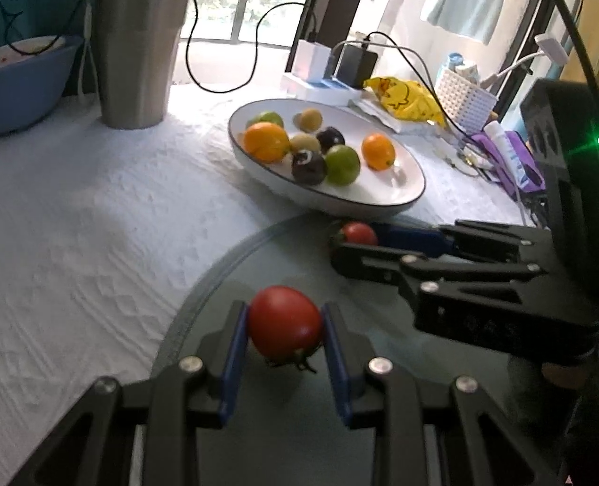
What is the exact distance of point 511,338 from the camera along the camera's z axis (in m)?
0.08

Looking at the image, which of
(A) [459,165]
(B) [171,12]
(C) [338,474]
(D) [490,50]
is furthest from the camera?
(D) [490,50]

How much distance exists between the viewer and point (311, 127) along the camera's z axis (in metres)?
0.28

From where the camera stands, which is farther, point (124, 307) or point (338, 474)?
point (124, 307)

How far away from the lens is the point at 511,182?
368 mm

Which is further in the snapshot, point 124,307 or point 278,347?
point 124,307

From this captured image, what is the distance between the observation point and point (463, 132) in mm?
388

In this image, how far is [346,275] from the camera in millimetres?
161

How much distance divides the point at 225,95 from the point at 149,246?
0.25 m

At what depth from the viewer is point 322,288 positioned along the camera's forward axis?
6.56 inches

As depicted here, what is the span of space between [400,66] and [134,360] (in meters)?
2.55

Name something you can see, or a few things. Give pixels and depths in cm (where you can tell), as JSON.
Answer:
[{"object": "white basket", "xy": [467, 95], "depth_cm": 40.3}, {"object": "blue bowl", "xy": [11, 81]}, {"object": "round glass plate", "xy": [228, 275]}, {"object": "red tomato", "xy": [285, 322], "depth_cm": 10.4}]

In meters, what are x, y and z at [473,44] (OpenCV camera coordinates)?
(1.004, -1.108, 1.118)

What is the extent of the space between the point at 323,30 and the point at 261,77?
1.53 meters

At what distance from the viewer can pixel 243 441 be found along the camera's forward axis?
0.10 m

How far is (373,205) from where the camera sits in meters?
0.18

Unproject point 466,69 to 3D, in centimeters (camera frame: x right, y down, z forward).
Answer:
(30.5, -30.7, 38.4)

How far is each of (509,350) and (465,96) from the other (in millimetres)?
492
